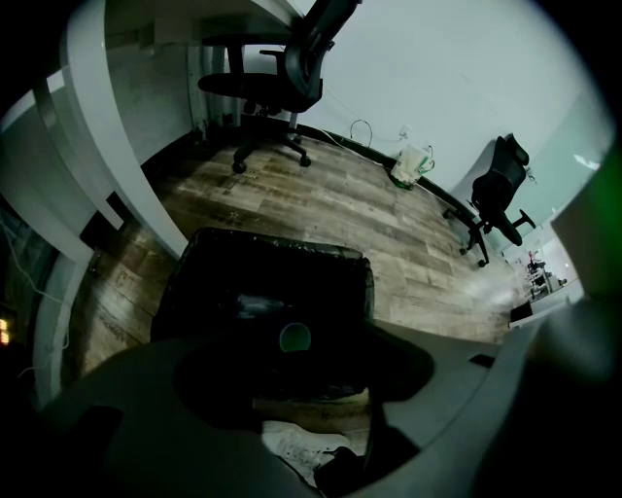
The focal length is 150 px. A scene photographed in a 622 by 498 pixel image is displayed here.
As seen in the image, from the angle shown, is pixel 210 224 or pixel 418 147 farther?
pixel 418 147

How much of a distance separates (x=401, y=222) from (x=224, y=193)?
0.984 m

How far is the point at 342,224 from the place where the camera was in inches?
26.38

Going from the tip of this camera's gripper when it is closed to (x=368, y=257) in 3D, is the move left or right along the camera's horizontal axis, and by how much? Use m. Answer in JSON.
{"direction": "right", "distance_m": 0.246}

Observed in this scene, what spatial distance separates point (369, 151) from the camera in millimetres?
1128

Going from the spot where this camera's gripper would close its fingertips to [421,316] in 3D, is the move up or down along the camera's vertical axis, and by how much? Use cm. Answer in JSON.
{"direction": "down", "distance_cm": 24.5}

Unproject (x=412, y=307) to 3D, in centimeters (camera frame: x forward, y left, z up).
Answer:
(52.8, -43.8, -25.6)

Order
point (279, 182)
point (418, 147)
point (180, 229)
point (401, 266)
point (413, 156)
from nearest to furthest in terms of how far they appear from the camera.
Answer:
point (180, 229)
point (401, 266)
point (279, 182)
point (413, 156)
point (418, 147)

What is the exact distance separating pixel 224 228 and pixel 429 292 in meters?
0.966

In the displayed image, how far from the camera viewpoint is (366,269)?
21.1 cm

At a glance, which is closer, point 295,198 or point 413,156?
point 295,198

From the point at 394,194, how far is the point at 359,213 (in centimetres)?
48.1

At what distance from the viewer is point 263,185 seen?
2.240 feet

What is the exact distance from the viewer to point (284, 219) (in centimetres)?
60.3

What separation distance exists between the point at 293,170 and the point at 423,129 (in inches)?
46.11

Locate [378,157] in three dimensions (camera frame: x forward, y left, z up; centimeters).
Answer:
(115.1, -62.9, 83.7)

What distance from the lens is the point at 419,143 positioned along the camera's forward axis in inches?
37.13

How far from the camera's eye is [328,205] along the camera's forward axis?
2.334ft

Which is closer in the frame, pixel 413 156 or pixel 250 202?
pixel 250 202

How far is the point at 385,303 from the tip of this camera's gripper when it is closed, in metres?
0.517

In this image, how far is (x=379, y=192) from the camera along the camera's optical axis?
3.006ft

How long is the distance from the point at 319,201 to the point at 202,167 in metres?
0.691

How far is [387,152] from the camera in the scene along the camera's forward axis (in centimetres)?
110.0

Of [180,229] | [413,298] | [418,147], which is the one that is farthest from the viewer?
[418,147]

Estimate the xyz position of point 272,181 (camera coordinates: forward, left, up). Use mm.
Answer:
(710, 194, 346)

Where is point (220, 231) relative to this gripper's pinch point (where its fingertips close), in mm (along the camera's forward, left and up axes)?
(77, 134, 76)

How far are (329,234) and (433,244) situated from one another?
75.0 cm
